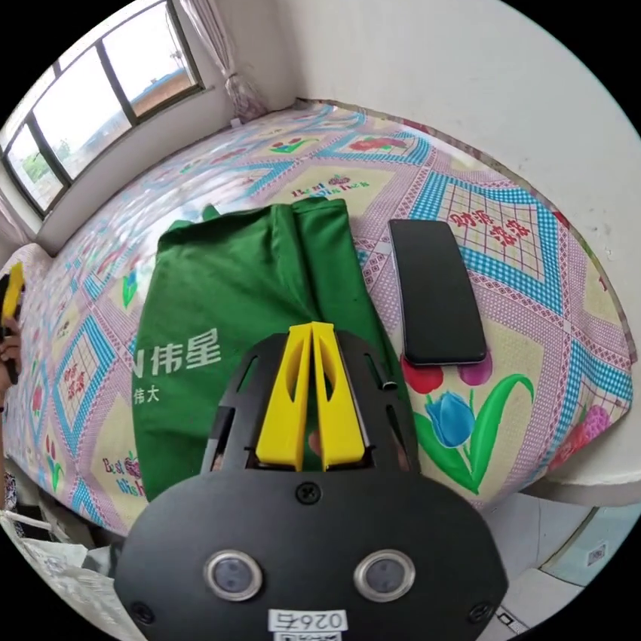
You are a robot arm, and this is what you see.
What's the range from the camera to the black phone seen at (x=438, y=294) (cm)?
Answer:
Somewhere near 18.2 centimetres.
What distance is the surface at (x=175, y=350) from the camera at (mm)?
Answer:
192 millimetres.
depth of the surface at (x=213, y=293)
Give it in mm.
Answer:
Close to 219 millimetres.
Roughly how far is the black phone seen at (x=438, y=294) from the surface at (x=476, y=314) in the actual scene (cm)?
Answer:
Best guess: 4.1 centimetres.
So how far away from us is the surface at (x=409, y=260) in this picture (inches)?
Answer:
The depth is 8.1 inches.
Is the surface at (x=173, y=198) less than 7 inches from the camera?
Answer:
no
